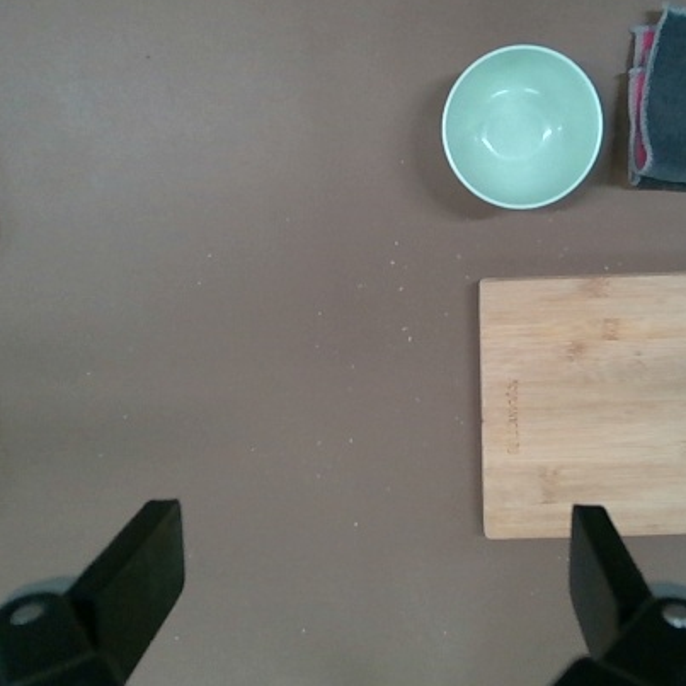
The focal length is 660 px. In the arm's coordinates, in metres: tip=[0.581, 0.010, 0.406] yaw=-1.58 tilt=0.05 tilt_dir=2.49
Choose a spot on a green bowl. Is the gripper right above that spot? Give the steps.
Green bowl: at (521, 123)
Going straight down, the gripper lands at: (422, 277)
Offset right in the picture ~ 0.082 m
Offset up in the picture ~ 0.127 m
Picture right, in the arm's axes = (cos(yaw), sin(yaw)) = (cos(-1.58), sin(-1.58)) = (-0.009, -1.000)
Picture up, in the arm's axes = (-sin(yaw), cos(yaw)) = (1.000, -0.009)
Move = offset right * picture right + offset up * picture up = 0.082 * (-0.009, -1.000) + 0.127 * (1.000, -0.009) = (0.126, -0.083) m
Goal = tip + move = (0.581, 0.010) + (0.126, -0.083) = (0.707, -0.073) m
Distance to move = sqrt(0.126**2 + (-0.083)**2) = 0.151 m
Lined up (within 0.02 m)? 0.151 >= 0.02, so no
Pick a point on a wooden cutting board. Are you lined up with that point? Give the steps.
Wooden cutting board: at (617, 378)
Going straight down, the gripper lands at: (422, 277)
Offset right in the picture ~ 0.168 m
Offset up in the picture ~ -0.088 m
Picture right, in the arm's axes = (cos(yaw), sin(yaw)) = (cos(-1.58), sin(-1.58)) = (-0.009, -1.000)
Picture up, in the arm's axes = (-sin(yaw), cos(yaw)) = (1.000, -0.009)
Move = offset right * picture right + offset up * picture up = 0.168 * (-0.009, -1.000) + (-0.088) * (1.000, -0.009) = (-0.090, -0.167) m
Goal = tip + move = (0.581, 0.010) + (-0.090, -0.167) = (0.491, -0.157) m
Distance to move = sqrt((-0.090)**2 + (-0.167)**2) = 0.190 m
Lined up (within 0.02 m)? 0.190 >= 0.02, so no
